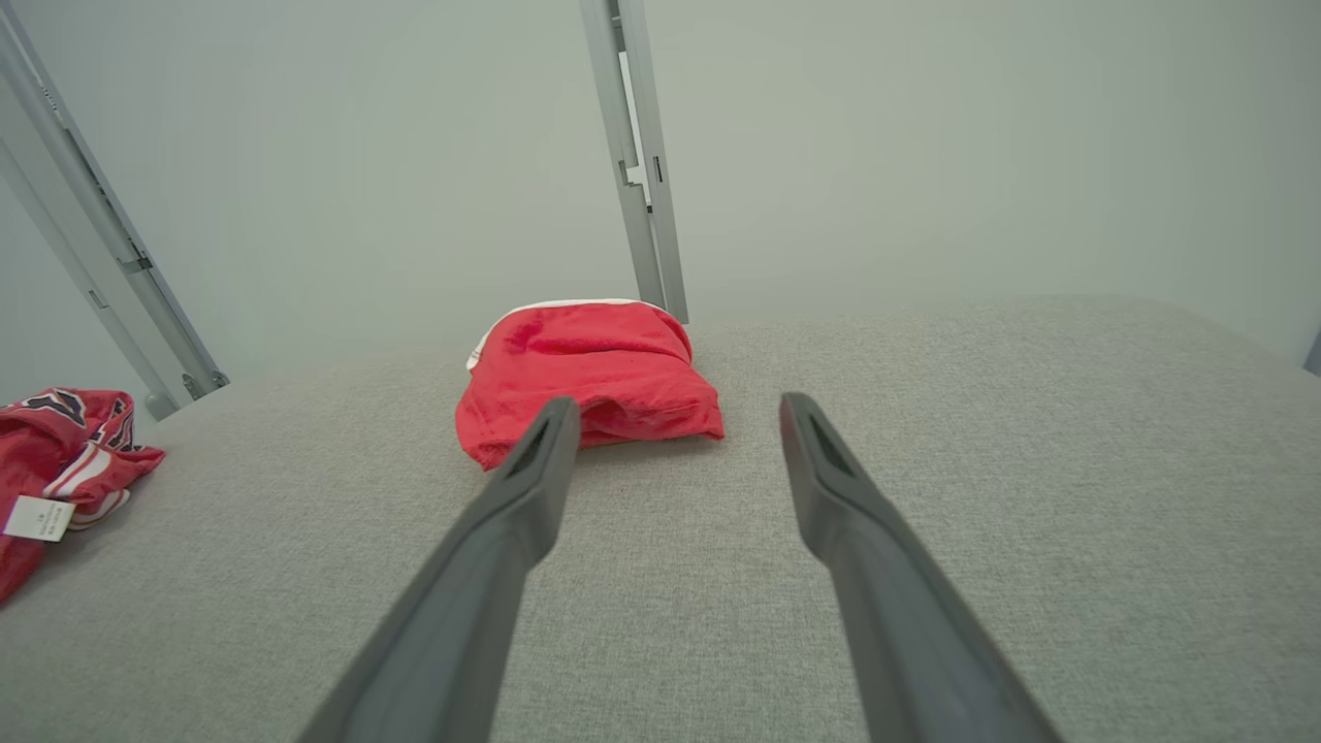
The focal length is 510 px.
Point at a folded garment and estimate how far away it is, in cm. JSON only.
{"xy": [588, 376], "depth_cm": 32.9}
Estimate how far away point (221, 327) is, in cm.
102.8
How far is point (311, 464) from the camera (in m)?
0.384
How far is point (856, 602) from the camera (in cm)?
7.0
